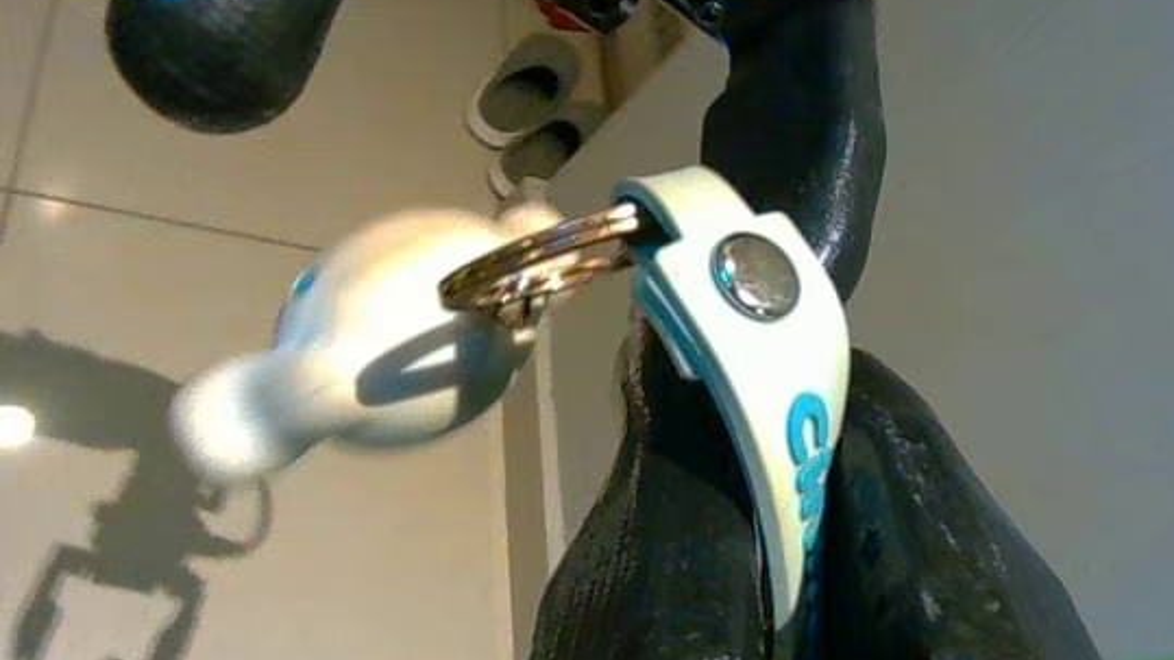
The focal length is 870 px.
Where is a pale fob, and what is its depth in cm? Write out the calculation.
Pixel: (371, 364)
Endpoints: (347, 240), (393, 444)
Apparent size = √((393 - 347)² + (444 - 240)²) = 209 px
Real size ≈ 2.2 cm
Distance from the camera = focal length × real size / apparent size = 870 × 2.2 / 209 = 9.2 cm
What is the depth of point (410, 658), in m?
0.877
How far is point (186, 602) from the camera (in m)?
0.786
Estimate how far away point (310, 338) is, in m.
0.085
